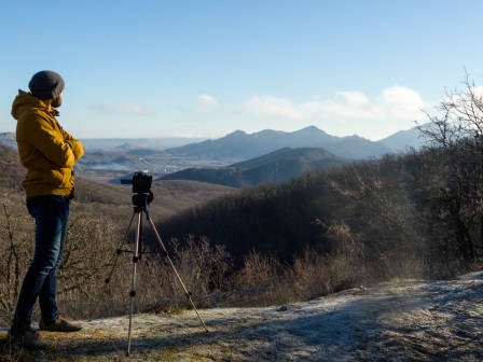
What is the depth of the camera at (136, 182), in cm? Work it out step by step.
Edges: (119, 182), (152, 182)
Physical size ≈ 30.3 cm
Size in pixels = 152 - 119 = 33 px
Focal length ≈ 400 px
Depth = focal length × physical size / size in pixels = 400 × 30.3 / 33 = 367.3 cm
